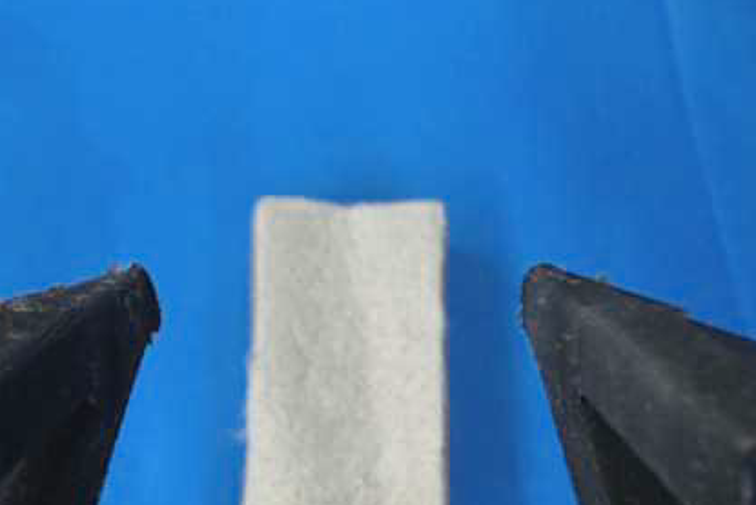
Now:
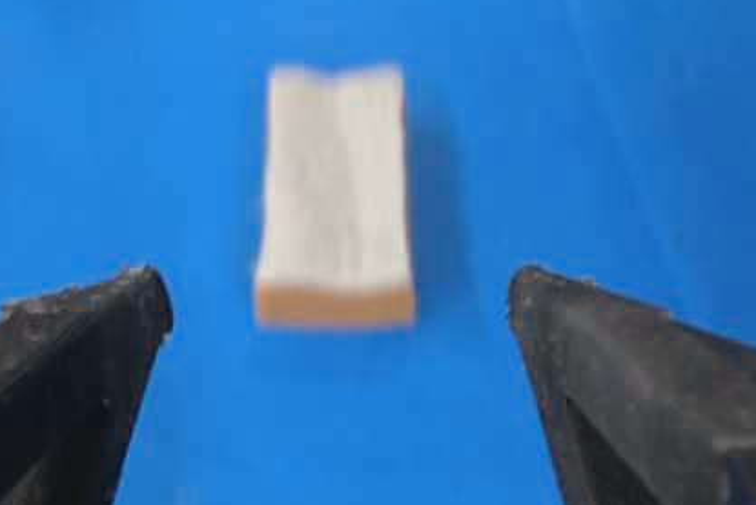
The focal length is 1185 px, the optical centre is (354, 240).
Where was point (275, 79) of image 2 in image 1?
[264, 207]
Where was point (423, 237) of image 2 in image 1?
[460, 451]
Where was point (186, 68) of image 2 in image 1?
[143, 154]
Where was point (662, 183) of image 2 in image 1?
out of view
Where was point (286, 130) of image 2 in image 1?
[278, 296]
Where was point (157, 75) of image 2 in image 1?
[103, 165]
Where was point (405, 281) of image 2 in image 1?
out of view
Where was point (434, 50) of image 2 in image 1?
[483, 132]
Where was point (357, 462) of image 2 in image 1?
out of view
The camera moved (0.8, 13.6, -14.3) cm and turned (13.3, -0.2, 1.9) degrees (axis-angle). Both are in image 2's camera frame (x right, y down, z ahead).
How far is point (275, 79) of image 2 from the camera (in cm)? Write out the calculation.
In image 1: (264, 207)
Lens distortion: small
With the camera's turn undone = (264, 207) rotated by (-13.3, 0.2, -1.9) degrees = (270, 488)
Parallax in y = 488 - 79 = 409 px
Pixels from centre = 488 - 240 = 248 px
Depth = (focal length × move down - pixels from centre × move ahead) / parallax = (1185 × 13.6 - 248 × (-14.3)) / 409 = (16116 - (-3546.4)) / 409 = 19662.4 / 409 = 48.1 cm
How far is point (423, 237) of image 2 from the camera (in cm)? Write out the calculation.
In image 1: (460, 451)
Lens distortion: small
With the camera's turn undone = (460, 451) rotated by (-13.3, 0.2, -1.9) degrees = (484, 749)
Parallax in y = 749 - 237 = 512 px
Pixels from centre = 749 - 240 = 509 px
Depth = (focal length × move down - pixels from centre × move ahead) / parallax = (1185 × 13.6 - 509 × (-14.3)) / 512 = (16116 - (-7278.7)) / 512 = 23394.7 / 512 = 45.7 cm
